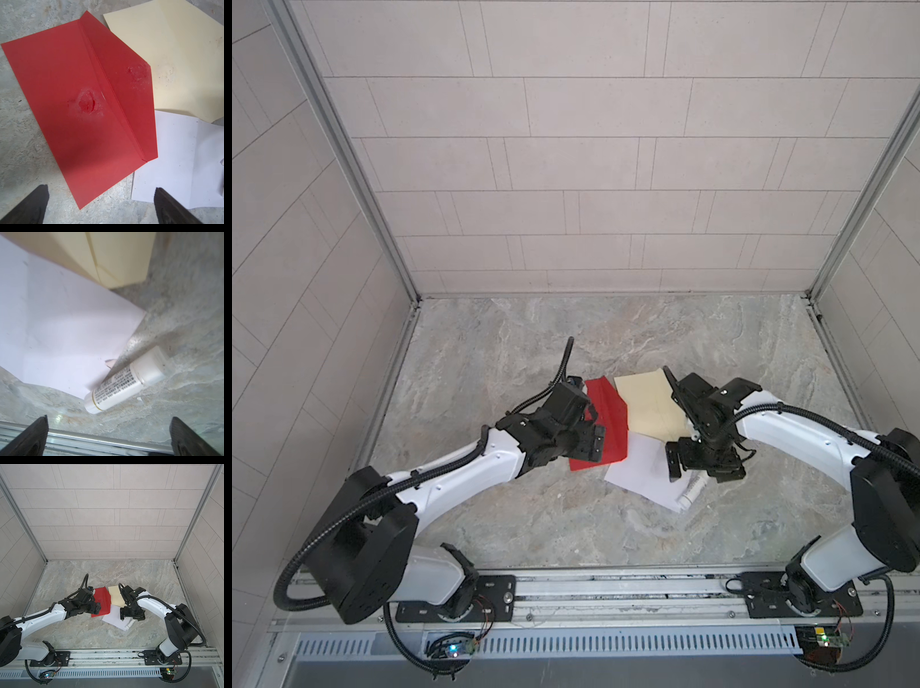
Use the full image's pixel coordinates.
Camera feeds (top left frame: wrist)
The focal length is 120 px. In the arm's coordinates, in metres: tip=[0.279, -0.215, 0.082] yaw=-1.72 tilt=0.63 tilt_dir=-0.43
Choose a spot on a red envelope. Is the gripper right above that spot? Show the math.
Red envelope: pixel (79, 108)
Spot straight below the gripper: (88, 168)
Gap right in the image: about -0.013 m
Gap up in the image: about 0.075 m
Image right, in the arm's axes = (cos(yaw), sin(yaw)) = (cos(-1.72), sin(-1.72)) = (-0.149, -0.989)
Image up, in the arm's axes = (-sin(yaw), cos(yaw)) = (0.989, -0.149)
Move = gap right * image right + gap up * image up = -0.013 * (-0.149, -0.989) + 0.075 * (0.989, -0.149) = (0.076, 0.002) m
Target = tip + move = (0.279, -0.215) + (0.076, 0.002) = (0.355, -0.213) m
Length of the move = sqrt(0.076^2 + 0.002^2) = 0.076 m
Lined up (within 0.02 m)? 0.076 >= 0.02, so no
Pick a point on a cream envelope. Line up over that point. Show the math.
Cream envelope: pixel (190, 64)
Spot straight below the gripper: (88, 168)
Gap right in the image: about 0.174 m
Gap up in the image: about 0.155 m
Image right, in the arm's axes = (cos(yaw), sin(yaw)) = (cos(-1.72), sin(-1.72)) = (-0.149, -0.989)
Image up, in the arm's axes = (-sin(yaw), cos(yaw)) = (0.989, -0.149)
Move = gap right * image right + gap up * image up = 0.174 * (-0.149, -0.989) + 0.155 * (0.989, -0.149) = (0.127, -0.195) m
Target = tip + move = (0.279, -0.215) + (0.127, -0.195) = (0.406, -0.410) m
Length of the move = sqrt(0.127^2 + (-0.195)^2) = 0.233 m
Lined up to begin with (within 0.02 m)? 0.233 >= 0.02, so no
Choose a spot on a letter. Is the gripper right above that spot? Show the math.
Letter: pixel (180, 161)
Spot straight below the gripper: (88, 168)
Gap right in the image: about 0.140 m
Gap up in the image: about 0.004 m
Image right, in the arm's axes = (cos(yaw), sin(yaw)) = (cos(-1.72), sin(-1.72)) = (-0.149, -0.989)
Image up, in the arm's axes = (-sin(yaw), cos(yaw)) = (0.989, -0.149)
Move = gap right * image right + gap up * image up = 0.140 * (-0.149, -0.989) + 0.004 * (0.989, -0.149) = (-0.017, -0.139) m
Target = tip + move = (0.279, -0.215) + (-0.017, -0.139) = (0.262, -0.354) m
Length of the move = sqrt((-0.017)^2 + (-0.139)^2) = 0.140 m
Lined up (within 0.02 m)? 0.140 >= 0.02, so no
